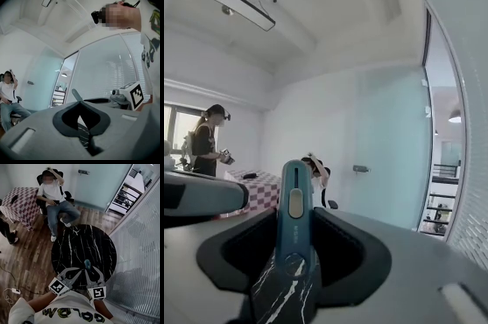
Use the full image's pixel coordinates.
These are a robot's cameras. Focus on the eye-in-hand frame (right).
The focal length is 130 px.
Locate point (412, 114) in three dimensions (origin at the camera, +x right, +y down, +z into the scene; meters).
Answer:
(1.088, -0.552, 1.487)

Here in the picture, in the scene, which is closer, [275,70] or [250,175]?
[250,175]

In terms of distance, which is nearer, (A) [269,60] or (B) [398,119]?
(B) [398,119]

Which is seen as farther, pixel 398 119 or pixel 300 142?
pixel 300 142

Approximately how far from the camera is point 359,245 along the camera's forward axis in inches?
2.82

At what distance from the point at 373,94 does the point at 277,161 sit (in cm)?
208.4

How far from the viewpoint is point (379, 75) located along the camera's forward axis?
1615 mm

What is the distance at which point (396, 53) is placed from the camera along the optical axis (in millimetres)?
1477

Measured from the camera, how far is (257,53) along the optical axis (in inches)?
83.27

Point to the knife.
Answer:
(294, 212)

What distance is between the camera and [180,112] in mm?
1478

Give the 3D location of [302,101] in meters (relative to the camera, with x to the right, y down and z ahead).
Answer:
(-0.403, -1.123, 2.246)

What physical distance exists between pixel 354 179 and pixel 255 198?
1.278 m

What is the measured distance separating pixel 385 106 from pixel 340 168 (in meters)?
1.041

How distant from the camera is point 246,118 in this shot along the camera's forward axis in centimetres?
251.1

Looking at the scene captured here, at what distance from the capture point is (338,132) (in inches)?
76.72

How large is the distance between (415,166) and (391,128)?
0.539 meters

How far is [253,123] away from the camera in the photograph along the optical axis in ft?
8.773
